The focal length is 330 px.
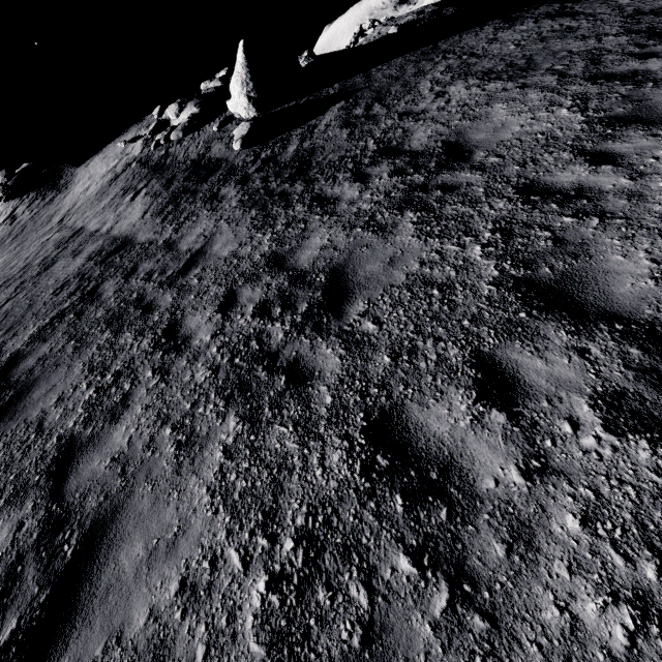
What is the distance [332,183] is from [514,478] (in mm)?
6949

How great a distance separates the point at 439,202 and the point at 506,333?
3.00 meters

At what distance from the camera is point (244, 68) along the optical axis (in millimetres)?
11953

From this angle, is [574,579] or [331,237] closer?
[574,579]

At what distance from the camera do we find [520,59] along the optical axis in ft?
28.2

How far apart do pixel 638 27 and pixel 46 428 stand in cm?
1415

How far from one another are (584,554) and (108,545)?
375 centimetres

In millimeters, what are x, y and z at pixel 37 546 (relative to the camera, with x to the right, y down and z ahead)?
(-2936, 2160, 3314)

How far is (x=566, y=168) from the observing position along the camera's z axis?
15.5ft

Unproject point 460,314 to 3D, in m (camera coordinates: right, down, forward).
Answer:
(1.38, -0.17, 3.51)

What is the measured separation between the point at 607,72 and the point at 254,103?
1108 cm

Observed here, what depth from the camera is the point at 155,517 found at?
121 inches

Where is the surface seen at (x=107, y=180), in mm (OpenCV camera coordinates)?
(-10587, -7115, 15648)

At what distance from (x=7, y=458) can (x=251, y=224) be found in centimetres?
572

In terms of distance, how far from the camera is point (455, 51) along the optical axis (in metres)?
11.2

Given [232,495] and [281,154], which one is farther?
[281,154]

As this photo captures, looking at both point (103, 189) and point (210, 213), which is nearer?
point (210, 213)

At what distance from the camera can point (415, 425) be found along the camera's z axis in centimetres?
282

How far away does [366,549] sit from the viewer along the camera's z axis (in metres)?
2.31

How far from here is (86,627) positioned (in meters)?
2.60

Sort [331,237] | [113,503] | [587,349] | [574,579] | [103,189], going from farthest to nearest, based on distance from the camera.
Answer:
[103,189] → [331,237] → [113,503] → [587,349] → [574,579]

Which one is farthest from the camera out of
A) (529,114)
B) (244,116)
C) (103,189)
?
(103,189)

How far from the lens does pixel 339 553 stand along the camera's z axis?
7.70 ft
